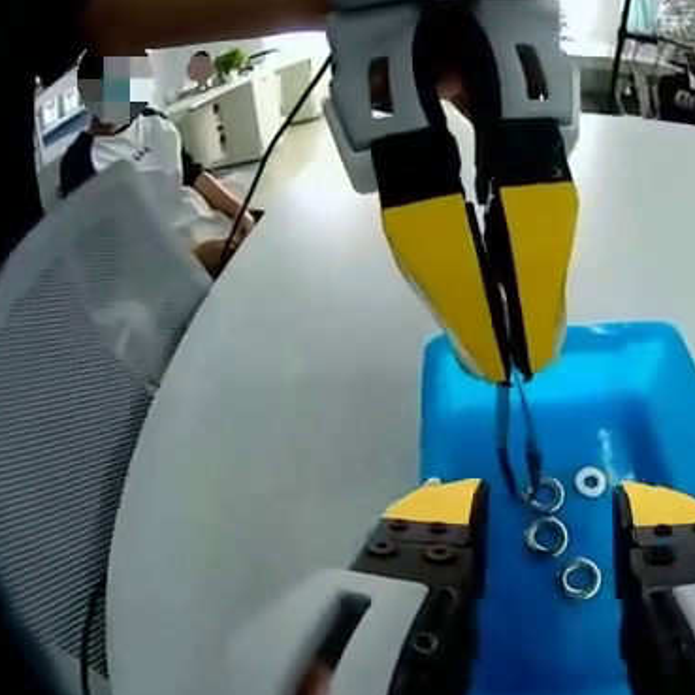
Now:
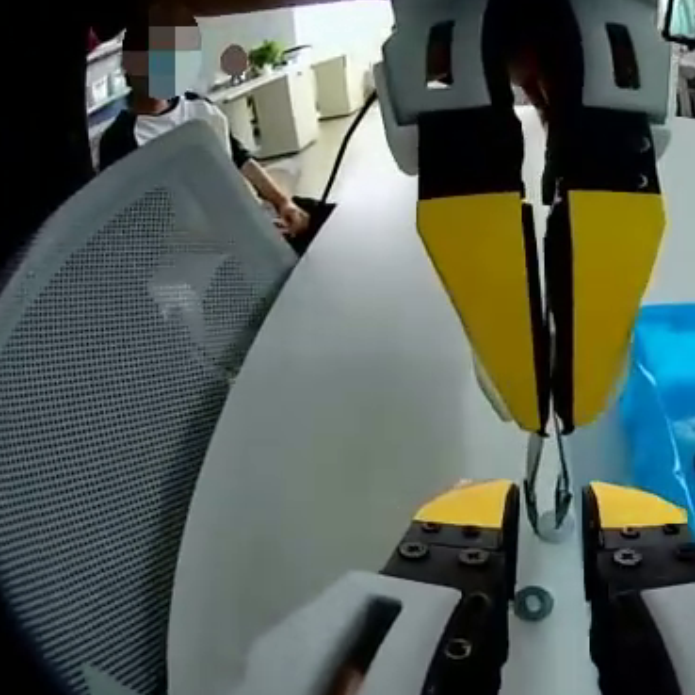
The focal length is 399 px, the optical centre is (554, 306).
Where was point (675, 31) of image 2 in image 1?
[632, 28]
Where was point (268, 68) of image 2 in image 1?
[234, 74]
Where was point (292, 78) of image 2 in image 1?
[257, 83]
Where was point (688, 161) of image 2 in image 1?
[607, 162]
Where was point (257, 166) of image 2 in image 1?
[211, 179]
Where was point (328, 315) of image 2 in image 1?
[228, 337]
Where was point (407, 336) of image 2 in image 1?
[284, 357]
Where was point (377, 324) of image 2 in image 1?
[263, 346]
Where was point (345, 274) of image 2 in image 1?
[247, 297]
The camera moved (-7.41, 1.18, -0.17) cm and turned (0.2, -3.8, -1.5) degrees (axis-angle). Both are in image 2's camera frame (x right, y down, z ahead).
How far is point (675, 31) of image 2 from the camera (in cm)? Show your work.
Same point in image 1: (632, 28)
Lens distortion: too large to triangulate
Depth by eye ~ 148.0 cm
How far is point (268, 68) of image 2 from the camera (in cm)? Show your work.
Same point in image 1: (234, 74)
Lens distortion: too large to triangulate
Depth by eye ~ 233.1 cm
